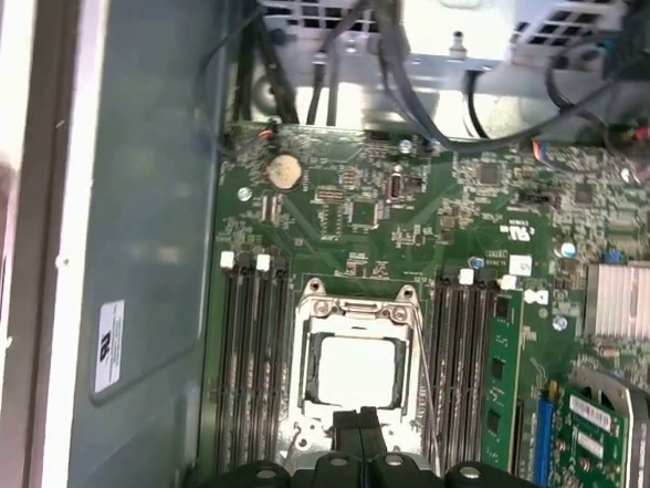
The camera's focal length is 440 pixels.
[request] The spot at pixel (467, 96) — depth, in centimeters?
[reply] 27.7 centimeters
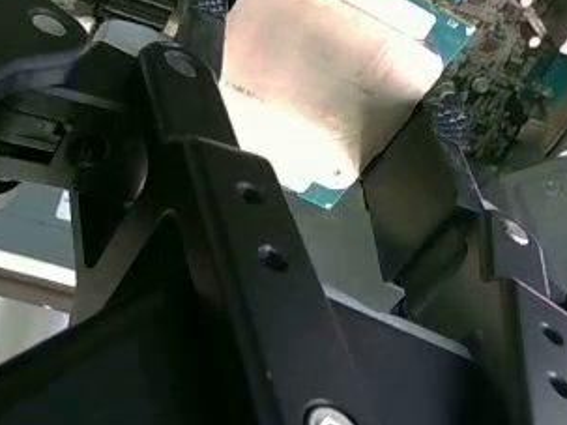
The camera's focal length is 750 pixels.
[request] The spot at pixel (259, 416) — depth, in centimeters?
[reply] 6.3 centimeters
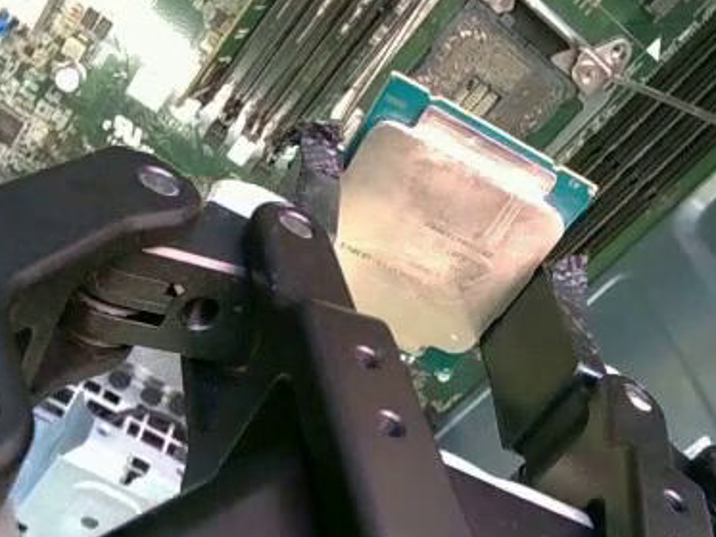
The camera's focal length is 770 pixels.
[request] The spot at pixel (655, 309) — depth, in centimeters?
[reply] 27.6 centimeters
